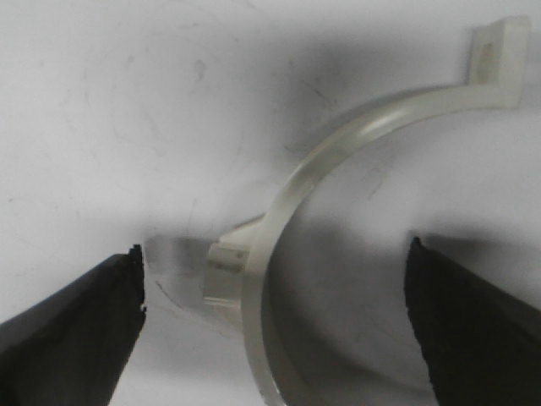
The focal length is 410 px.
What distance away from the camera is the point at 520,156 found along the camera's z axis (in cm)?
11.9

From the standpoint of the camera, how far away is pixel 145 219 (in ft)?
0.439

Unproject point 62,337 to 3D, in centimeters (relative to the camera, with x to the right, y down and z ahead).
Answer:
(-3.7, 2.7, 7.4)

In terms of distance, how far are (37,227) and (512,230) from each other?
0.149 metres

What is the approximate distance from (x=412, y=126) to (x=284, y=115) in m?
0.037

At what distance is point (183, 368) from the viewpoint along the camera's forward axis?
14.1 centimetres

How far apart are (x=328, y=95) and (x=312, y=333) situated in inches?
2.97

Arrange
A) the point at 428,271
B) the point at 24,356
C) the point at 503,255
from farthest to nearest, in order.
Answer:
the point at 503,255, the point at 428,271, the point at 24,356

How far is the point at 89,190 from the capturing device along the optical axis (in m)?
0.134

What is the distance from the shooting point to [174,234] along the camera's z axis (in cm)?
13.4

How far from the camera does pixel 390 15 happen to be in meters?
0.116

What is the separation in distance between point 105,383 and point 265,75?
0.290ft

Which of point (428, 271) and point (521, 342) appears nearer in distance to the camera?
point (521, 342)

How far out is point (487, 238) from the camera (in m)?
0.124

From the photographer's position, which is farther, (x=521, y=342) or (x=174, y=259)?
(x=174, y=259)

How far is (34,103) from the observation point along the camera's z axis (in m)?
0.131

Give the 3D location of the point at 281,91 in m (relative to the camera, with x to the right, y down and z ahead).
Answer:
(0.003, -0.027, 0.123)

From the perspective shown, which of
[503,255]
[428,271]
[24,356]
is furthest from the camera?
[503,255]

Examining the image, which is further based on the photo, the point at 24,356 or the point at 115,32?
the point at 115,32

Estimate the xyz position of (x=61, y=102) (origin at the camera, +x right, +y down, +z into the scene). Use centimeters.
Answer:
(-6.6, -2.5, 13.1)

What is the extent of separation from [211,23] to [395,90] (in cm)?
5.7

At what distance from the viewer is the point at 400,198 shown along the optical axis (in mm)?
124

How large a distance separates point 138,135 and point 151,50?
26 mm
